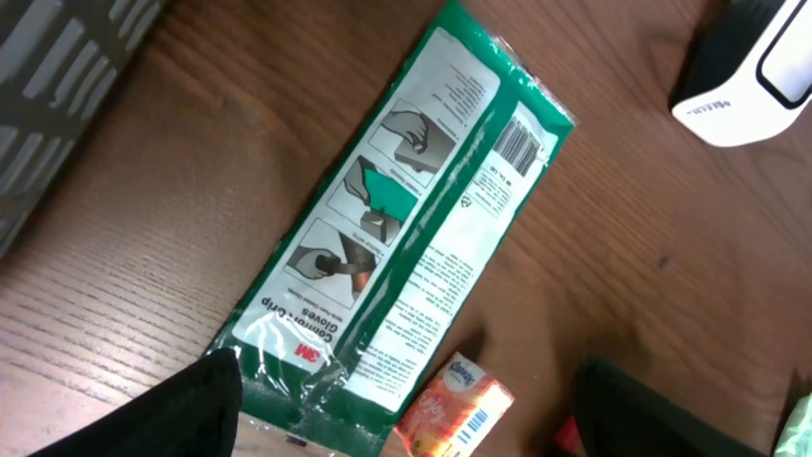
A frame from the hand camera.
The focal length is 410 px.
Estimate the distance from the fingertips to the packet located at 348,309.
roughly 17.7 cm
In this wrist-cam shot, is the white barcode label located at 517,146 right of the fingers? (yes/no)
yes
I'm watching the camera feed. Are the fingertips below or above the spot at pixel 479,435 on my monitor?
above
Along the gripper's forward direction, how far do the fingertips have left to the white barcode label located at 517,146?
roughly 23.2 cm
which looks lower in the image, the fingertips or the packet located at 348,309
the fingertips
